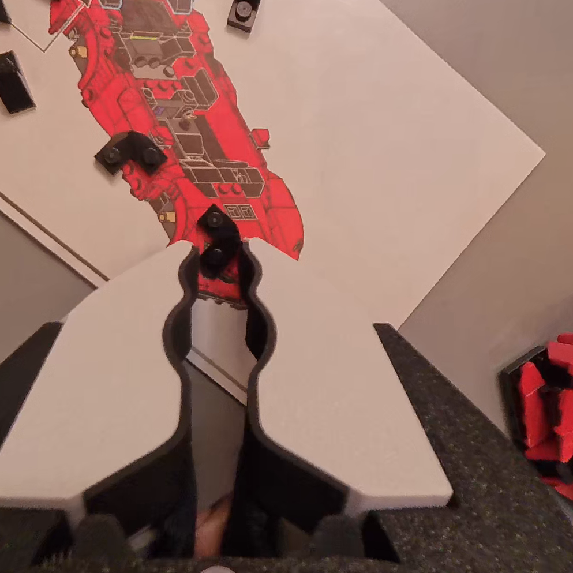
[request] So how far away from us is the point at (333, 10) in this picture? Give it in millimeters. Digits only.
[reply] 148
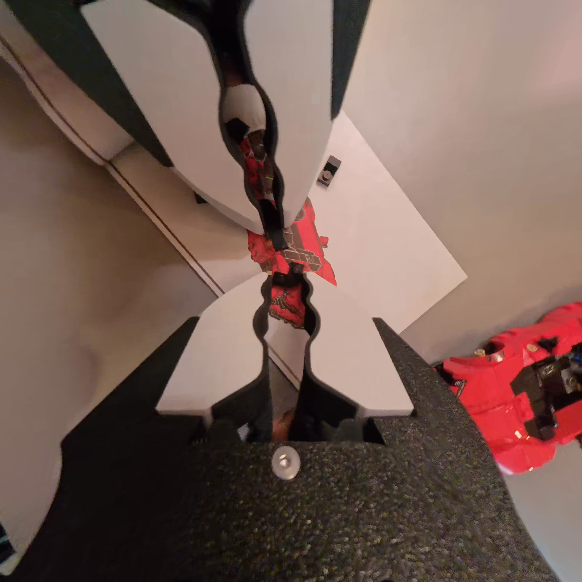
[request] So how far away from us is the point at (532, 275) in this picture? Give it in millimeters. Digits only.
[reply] 162
